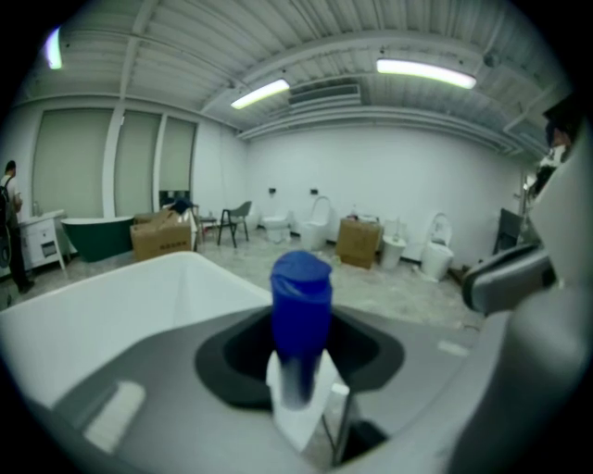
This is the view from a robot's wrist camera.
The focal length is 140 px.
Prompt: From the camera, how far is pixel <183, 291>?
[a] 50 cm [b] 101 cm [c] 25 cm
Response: a

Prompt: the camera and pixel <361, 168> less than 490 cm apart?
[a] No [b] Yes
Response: b

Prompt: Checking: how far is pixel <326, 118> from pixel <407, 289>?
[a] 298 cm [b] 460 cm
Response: a

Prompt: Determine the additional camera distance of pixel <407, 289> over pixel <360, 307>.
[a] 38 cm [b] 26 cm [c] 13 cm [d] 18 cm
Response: b

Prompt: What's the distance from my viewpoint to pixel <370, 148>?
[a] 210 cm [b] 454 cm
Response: a

